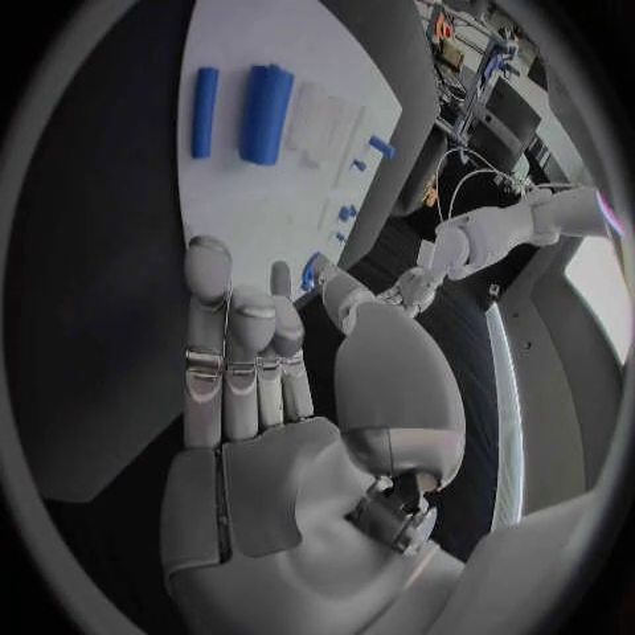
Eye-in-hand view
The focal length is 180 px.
Question: Is the spot at pixel (398, 185) more than 20 centimeters from where the picture was taken? True or false?
Answer: true

Question: what is distance of the spot at pixel (270, 128) to the camera
Answer: ~10.2 centimeters

Question: nearer the camera? the spot at pixel (163, 405) or the spot at pixel (201, 207)
Answer: the spot at pixel (201, 207)

